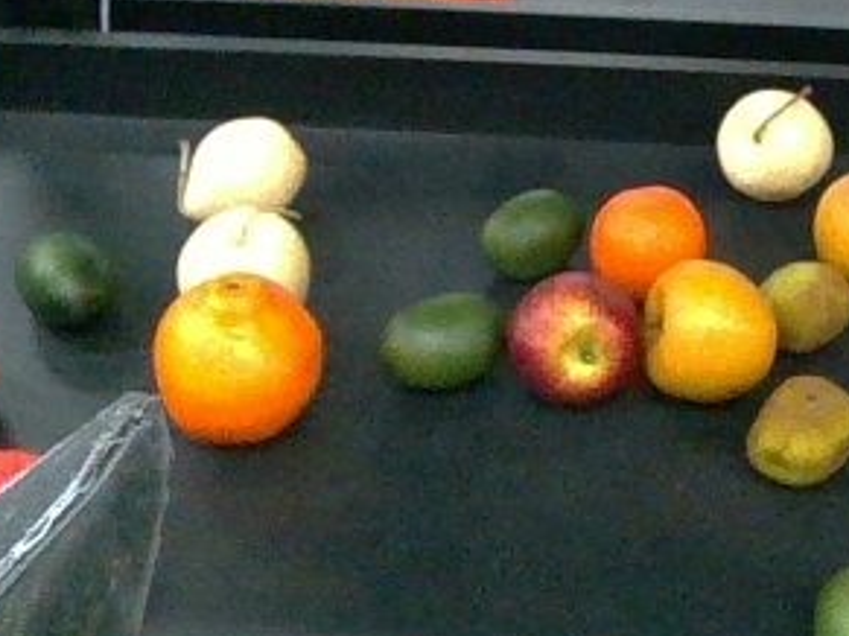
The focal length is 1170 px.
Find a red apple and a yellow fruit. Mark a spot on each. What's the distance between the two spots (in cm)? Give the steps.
Red apple: at (576, 331), depth ≈ 68.9 cm
Yellow fruit: at (707, 331), depth ≈ 69.0 cm
Offset across the image ≈ 7.8 cm
Depth offset = 69.0 − 68.9 = 0.1 cm
Distance = √(offset across the image² + depth offset²) = √(7.8² + 0.1²) = 7.8 cm
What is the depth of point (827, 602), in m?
0.551
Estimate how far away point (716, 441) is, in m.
0.685
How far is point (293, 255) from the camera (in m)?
0.755
